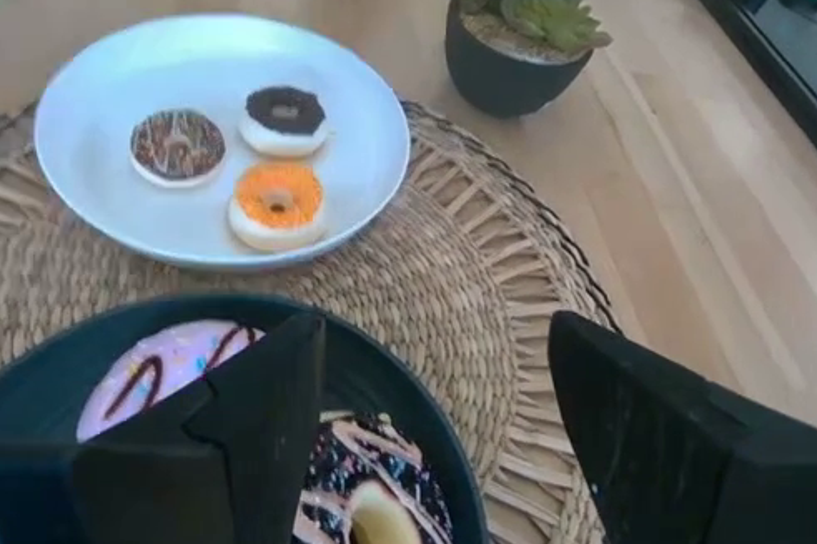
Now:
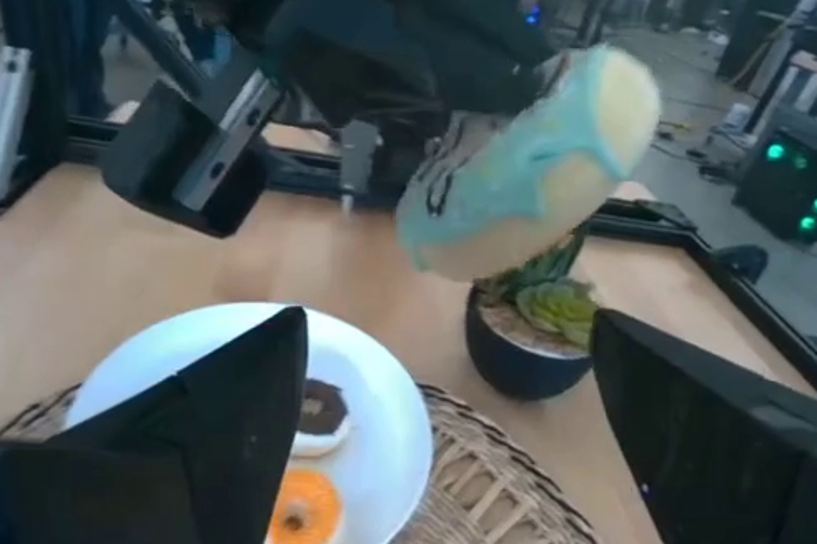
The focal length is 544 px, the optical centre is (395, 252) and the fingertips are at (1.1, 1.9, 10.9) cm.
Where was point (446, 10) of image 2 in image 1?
out of view
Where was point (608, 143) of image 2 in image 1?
out of view
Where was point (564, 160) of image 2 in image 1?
out of view
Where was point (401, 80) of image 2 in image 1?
out of view
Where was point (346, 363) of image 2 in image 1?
[324, 74]
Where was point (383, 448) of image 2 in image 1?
[362, 151]
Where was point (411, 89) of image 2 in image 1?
out of view
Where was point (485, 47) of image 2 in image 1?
out of view
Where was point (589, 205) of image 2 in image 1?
out of view
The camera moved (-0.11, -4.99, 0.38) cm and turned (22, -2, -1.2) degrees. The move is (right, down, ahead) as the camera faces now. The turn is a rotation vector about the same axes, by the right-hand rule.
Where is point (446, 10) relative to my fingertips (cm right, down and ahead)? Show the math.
Match in image 1: out of view, so can't triangulate
Depth by eye ≈ 15.9 cm
Right of the camera = (x - centre x) * depth / focal length = (446 - 395) * 15.9 / 544 = 1.5 cm
Down from the camera = (y - centre y) * depth / focal length = (10 - 252) * 15.9 / 544 = -7.1 cm
Offset = (right, down, depth) - fingertips = (1.5, -7.1, 15.9) - (1.1, 1.9, 10.9) = (0.4, -9.0, 5.0) cm
Between the fingers? no
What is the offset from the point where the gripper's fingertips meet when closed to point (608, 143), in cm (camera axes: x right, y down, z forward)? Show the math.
Match in image 1: out of view, so can't triangulate
Depth by eye ≈ 12.7 cm
Right of the camera = (x - centre x) * depth / focal length = (608 - 395) * 12.7 / 544 = 5.0 cm
Down from the camera = (y - centre y) * depth / focal length = (143 - 252) * 12.7 / 544 = -2.5 cm
Offset = (right, down, depth) - fingertips = (5.0, -2.5, 12.7) - (1.1, 1.9, 10.9) = (3.9, -4.4, 1.8) cm
Between the fingers? no
